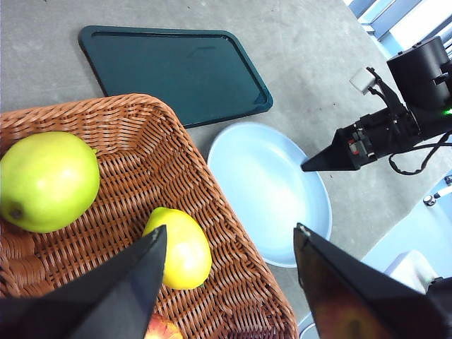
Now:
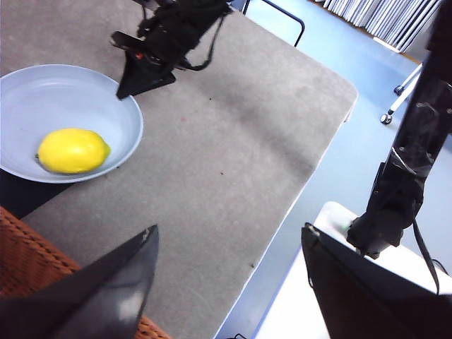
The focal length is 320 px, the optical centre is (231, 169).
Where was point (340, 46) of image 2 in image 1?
hidden
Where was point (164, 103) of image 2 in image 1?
[297, 89]
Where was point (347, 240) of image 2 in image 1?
[427, 292]
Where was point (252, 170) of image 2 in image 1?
[357, 186]
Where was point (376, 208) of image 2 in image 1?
out of view
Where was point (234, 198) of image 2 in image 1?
[337, 204]
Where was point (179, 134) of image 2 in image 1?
[303, 123]
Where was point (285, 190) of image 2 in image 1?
[381, 219]
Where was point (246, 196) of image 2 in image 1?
[348, 208]
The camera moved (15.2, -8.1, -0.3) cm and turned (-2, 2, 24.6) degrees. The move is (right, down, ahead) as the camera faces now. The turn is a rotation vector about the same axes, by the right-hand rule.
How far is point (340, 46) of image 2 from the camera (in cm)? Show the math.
Same point in image 1: hidden, so can't triangulate
Depth ≈ 285.3 cm
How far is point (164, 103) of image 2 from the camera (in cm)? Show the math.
Same point in image 1: (297, 89)
Lens distortion: small
With the camera's turn undone = (297, 89) rotated by (2, -2, -24.6) degrees = (245, 60)
Disparity in x = 245 − 164 = 81 px
Pixels from centre = 245 − 231 = 14 px
Depth = (focal length × move right − pixels from centre × move ahead) ÷ disparity = (320 × 15.2 − 14 × (-0.3)) ÷ 81 = (4864 − (-4.2)) ÷ 81 = 4868.2 ÷ 81 = 60.1 cm
